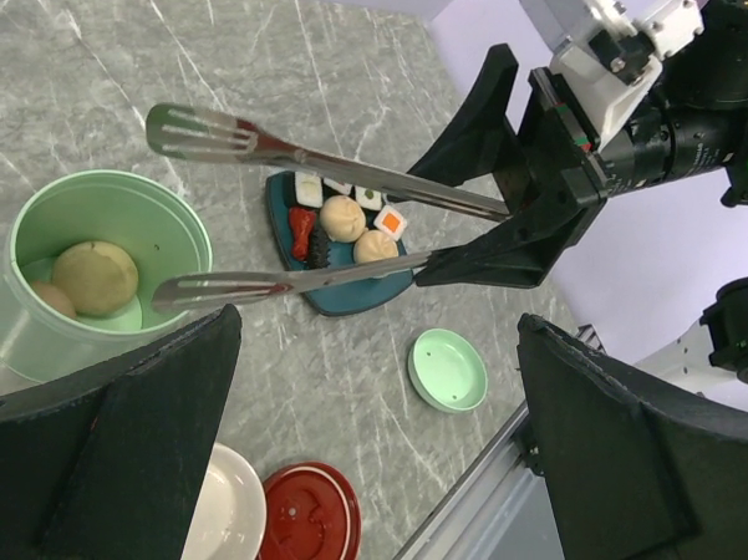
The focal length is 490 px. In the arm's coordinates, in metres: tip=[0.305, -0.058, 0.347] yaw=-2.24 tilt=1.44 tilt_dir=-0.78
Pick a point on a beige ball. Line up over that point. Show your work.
Beige ball: at (95, 273)
Spot straight below the gripper: (111, 449)
Error right in the picture ≈ -0.056 m
Error up in the picture ≈ 0.111 m
Picture right, in the arm's axes = (cos(yaw), sin(yaw)) = (cos(-2.24), sin(-2.24)) = (-0.620, -0.784)
Picture up, in the arm's axes = (-sin(yaw), cos(yaw)) = (0.784, -0.620)
Move = error right × picture right + error up × picture up = -0.056 × (-0.620, -0.784) + 0.111 × (0.784, -0.620) = (0.122, -0.025) m
Goal = tip + move = (0.305, -0.058) + (0.122, -0.025) = (0.427, -0.083) m
Length of the move = √(0.122² + (-0.025)²) = 0.125 m
Lined up to begin with (within 0.02 m)? 0.125 ≥ 0.02, so no
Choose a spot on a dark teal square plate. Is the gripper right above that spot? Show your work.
Dark teal square plate: at (357, 298)
Spot straight below the gripper: (111, 449)
Error right in the picture ≈ 0.211 m
Error up in the picture ≈ 0.191 m
Picture right, in the arm's axes = (cos(yaw), sin(yaw)) = (cos(-2.24), sin(-2.24)) = (-0.620, -0.784)
Picture up, in the arm's axes = (-sin(yaw), cos(yaw)) = (0.784, -0.620)
Move = error right × picture right + error up × picture up = 0.211 × (-0.620, -0.784) + 0.191 × (0.784, -0.620) = (0.019, -0.284) m
Goal = tip + move = (0.305, -0.058) + (0.019, -0.284) = (0.324, -0.342) m
Length of the move = √(0.019² + (-0.284)²) = 0.285 m
Lined up (within 0.02 m)? 0.285 ≥ 0.02, so no
